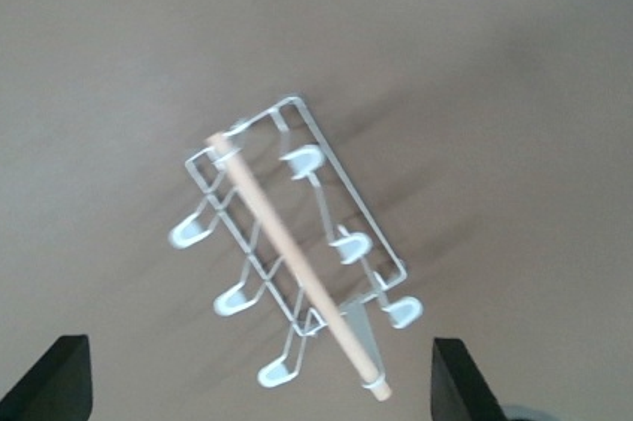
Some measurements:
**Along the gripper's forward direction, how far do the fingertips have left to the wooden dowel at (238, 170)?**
26.7 cm.

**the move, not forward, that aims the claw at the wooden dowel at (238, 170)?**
3.4 cm left, 2.7 cm up.

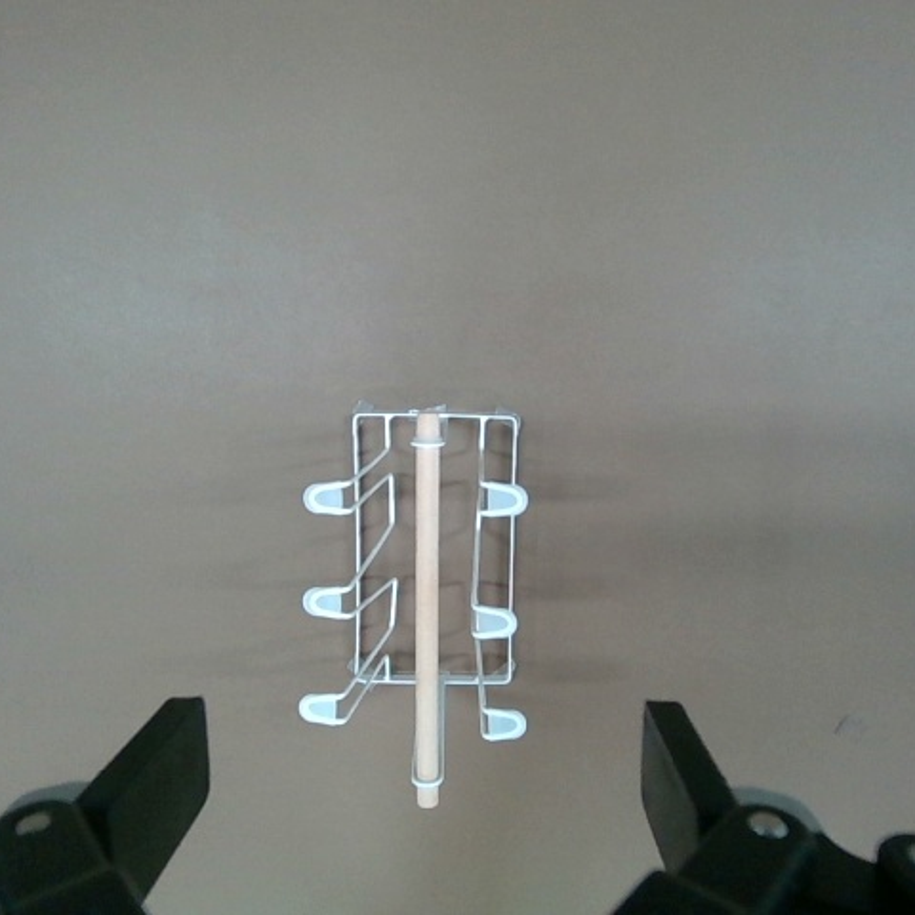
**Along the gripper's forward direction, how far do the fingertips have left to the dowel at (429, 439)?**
27.1 cm.

